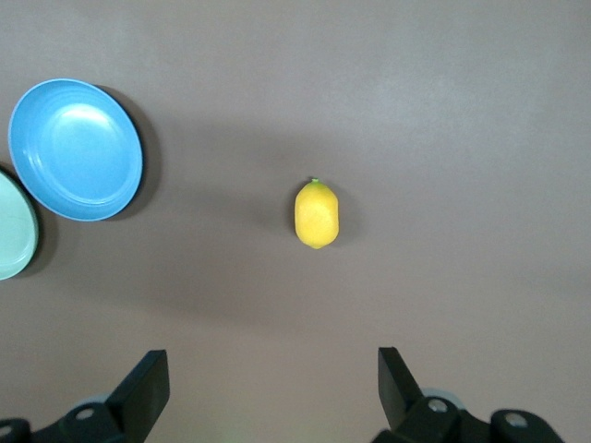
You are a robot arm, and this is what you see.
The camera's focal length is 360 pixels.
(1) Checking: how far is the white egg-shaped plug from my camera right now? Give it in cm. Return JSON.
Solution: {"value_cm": null}
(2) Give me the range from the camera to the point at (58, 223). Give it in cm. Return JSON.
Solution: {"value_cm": 55.8}
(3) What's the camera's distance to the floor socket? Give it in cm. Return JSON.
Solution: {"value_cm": null}
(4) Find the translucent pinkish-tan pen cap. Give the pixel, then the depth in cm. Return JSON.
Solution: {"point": null, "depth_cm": null}
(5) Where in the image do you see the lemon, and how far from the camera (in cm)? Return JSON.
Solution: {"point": [318, 213], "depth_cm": 44.6}
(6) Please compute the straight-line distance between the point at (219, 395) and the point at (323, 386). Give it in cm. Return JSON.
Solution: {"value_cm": 18.2}
